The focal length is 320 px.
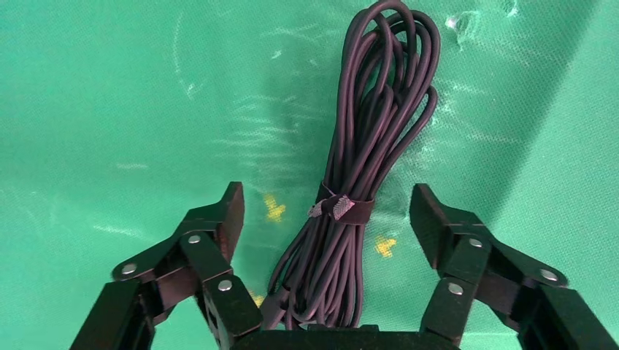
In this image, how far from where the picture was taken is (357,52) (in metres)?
0.12

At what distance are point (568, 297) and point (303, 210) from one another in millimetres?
108

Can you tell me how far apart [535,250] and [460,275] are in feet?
0.29

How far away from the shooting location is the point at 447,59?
137 mm

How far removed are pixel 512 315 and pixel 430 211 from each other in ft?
0.15

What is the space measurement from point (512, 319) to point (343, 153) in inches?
3.29

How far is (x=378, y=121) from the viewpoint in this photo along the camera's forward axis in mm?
126

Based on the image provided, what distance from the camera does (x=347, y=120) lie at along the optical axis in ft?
0.42

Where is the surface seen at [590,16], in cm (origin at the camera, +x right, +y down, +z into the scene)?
(11.4, -6.6, 12.9)

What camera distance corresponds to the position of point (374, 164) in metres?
0.13

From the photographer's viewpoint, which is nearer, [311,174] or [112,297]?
[112,297]

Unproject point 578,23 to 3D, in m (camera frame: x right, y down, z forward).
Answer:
(0.110, -0.064, 0.130)

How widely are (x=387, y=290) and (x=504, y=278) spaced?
71 millimetres

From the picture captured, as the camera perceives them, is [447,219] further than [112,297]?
Yes

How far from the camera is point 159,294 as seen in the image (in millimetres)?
101

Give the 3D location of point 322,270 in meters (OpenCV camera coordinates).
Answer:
(0.005, 0.041, 0.141)

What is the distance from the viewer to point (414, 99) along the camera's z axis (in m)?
0.13

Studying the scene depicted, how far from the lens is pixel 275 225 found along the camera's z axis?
16.7cm

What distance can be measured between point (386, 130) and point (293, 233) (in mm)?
73

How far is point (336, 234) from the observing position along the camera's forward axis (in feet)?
0.45

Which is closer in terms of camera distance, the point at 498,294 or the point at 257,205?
the point at 498,294
